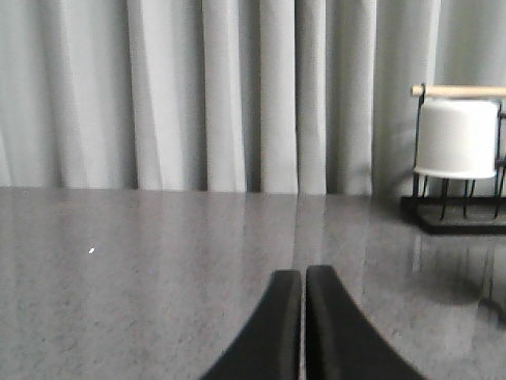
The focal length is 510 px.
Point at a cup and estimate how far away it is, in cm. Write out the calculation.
Location: (455, 146)
Edge pixels: (469, 179), (474, 100)
Size in the image = sqrt((474 - 469)**2 + (179 - 100)**2) = 79 px
True size ~ 9.1 cm
Distance = focal length * true size / size in the image = 510 * 9.1 / 79 = 58.7 cm
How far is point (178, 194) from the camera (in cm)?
76.0
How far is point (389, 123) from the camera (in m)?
0.803
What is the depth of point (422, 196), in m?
0.726
